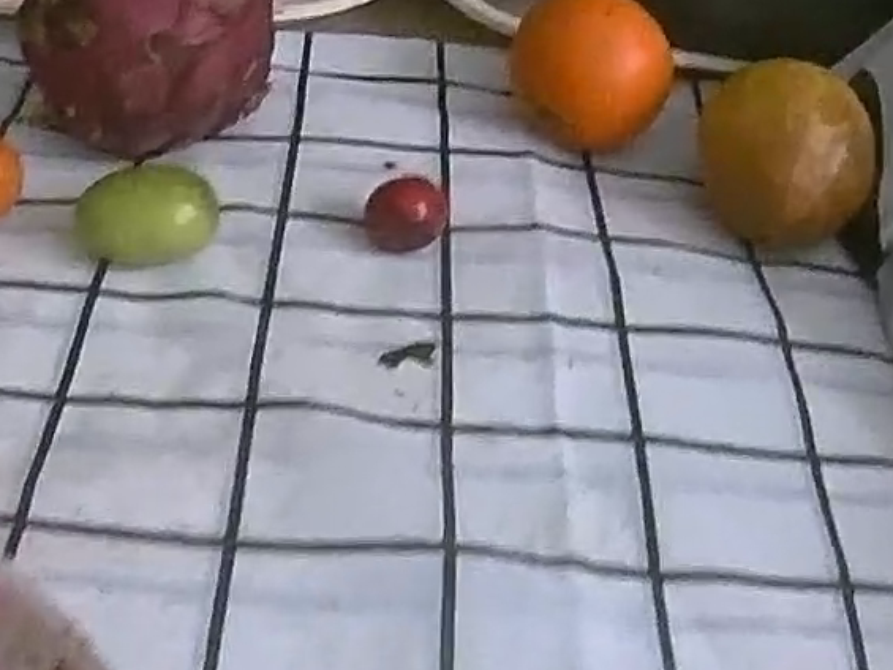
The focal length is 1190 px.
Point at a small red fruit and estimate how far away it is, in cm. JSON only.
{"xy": [403, 214], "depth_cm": 31.7}
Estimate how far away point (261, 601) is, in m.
0.243
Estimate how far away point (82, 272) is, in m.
0.319
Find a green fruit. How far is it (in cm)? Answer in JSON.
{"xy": [147, 214], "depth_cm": 30.7}
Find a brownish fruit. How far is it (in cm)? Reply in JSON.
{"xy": [783, 150], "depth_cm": 30.8}
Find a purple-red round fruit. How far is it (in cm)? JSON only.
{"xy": [150, 48], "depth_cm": 31.5}
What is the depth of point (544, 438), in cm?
27.5
